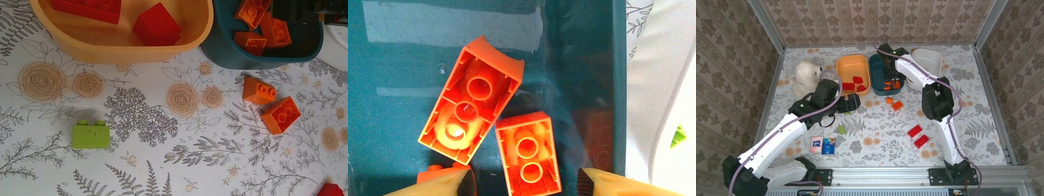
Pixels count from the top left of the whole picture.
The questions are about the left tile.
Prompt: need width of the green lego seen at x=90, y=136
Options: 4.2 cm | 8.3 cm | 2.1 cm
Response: 2.1 cm

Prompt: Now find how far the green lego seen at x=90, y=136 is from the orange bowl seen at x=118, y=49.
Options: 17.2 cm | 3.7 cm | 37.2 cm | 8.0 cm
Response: 8.0 cm

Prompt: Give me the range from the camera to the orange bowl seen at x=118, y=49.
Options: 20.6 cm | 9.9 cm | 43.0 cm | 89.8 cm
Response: 20.6 cm

